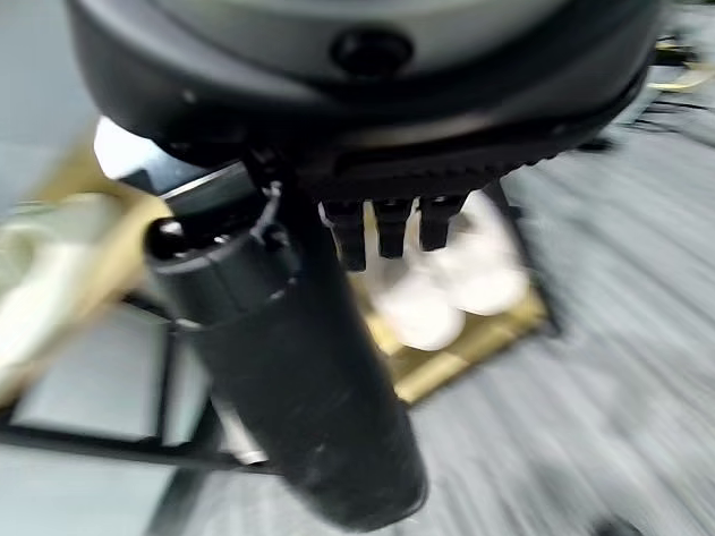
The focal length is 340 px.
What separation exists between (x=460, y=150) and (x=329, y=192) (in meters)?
0.026

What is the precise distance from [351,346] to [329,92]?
0.044m

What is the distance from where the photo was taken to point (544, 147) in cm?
6.4

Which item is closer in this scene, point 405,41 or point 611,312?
point 405,41

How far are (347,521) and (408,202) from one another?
9.1 centimetres

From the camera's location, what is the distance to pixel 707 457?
0.447 metres

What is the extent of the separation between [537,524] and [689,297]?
43.5 centimetres

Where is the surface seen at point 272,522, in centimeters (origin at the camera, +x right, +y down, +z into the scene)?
(-19.7, 59.1, 77.6)

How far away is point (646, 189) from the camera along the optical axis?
2.257 feet

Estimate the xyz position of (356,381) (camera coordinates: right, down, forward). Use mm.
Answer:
(0, 23, 68)

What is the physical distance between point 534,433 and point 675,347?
0.256 meters

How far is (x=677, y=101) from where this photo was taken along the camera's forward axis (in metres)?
0.738

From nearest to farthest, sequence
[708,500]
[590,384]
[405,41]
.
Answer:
[405,41] < [708,500] < [590,384]

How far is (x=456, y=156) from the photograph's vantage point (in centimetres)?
6.5

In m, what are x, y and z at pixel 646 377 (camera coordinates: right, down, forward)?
(0.451, 0.172, 0.534)

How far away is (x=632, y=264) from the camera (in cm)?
63.2

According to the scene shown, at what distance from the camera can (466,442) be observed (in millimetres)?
630

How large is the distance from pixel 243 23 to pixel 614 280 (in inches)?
30.14

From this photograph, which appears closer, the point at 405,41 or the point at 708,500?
the point at 405,41

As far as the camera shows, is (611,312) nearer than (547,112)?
No

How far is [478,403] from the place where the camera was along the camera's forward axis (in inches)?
25.76

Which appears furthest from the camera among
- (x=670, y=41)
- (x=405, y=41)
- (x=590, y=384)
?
(x=670, y=41)

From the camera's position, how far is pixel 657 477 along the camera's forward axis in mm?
465
